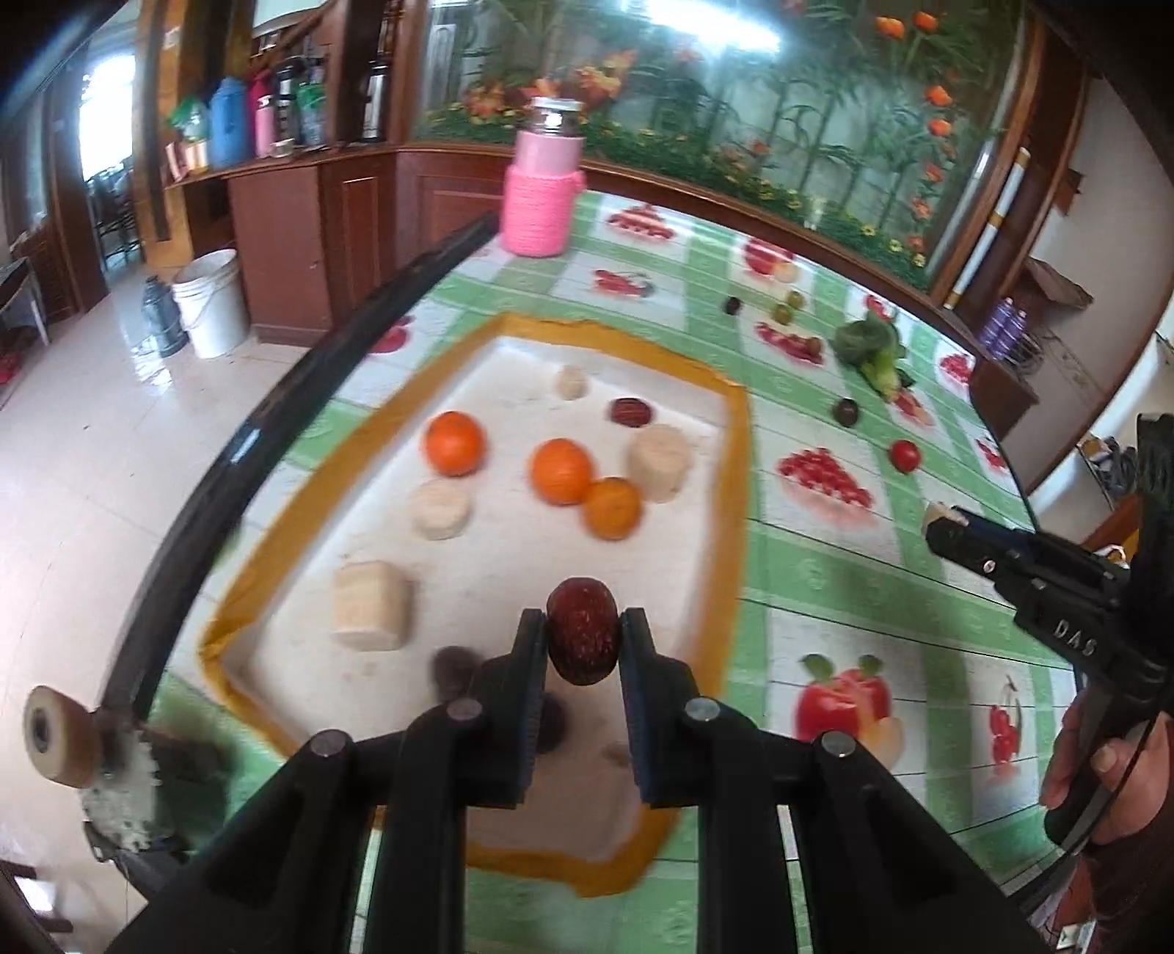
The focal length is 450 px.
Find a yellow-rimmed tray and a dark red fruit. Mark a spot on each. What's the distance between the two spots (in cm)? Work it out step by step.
Yellow-rimmed tray: pixel (736, 470), depth ≈ 24.1 cm
Dark red fruit: pixel (582, 630), depth ≈ 11.4 cm
Gap across the image ≈ 10.1 cm
Depth gap = 24.1 - 11.4 = 12.7 cm
Distance = sqrt(gap across the image^2 + depth gap^2) = sqrt(10.1^2 + 12.7^2) = 16.2 cm
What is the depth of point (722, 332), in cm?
41.6
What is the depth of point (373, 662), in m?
0.174
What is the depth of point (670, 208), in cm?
103.3
